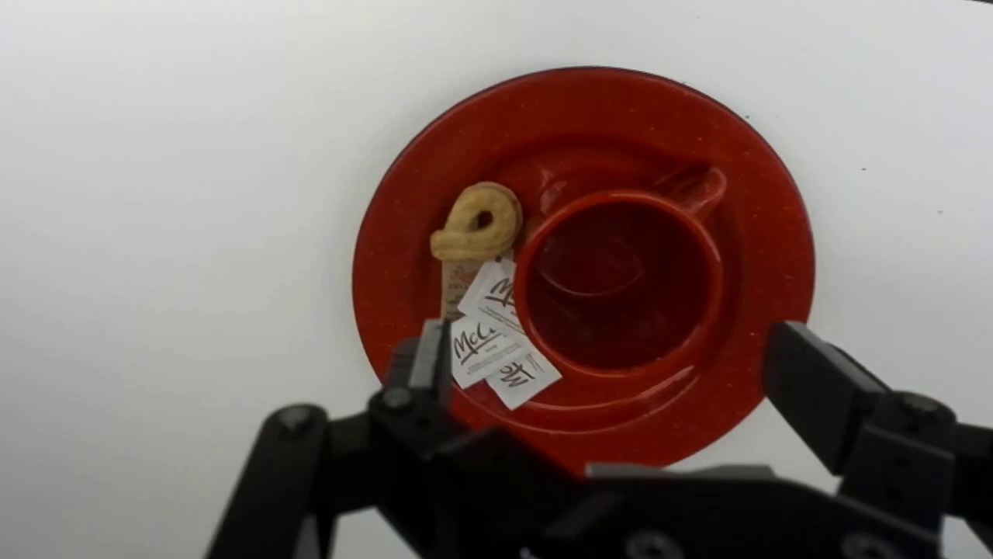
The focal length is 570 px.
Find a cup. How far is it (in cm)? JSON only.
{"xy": [618, 276], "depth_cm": 33.3}
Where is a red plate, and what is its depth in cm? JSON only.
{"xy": [605, 123], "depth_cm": 29.7}
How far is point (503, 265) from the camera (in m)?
0.327
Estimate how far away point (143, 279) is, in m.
0.361
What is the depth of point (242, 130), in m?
0.319
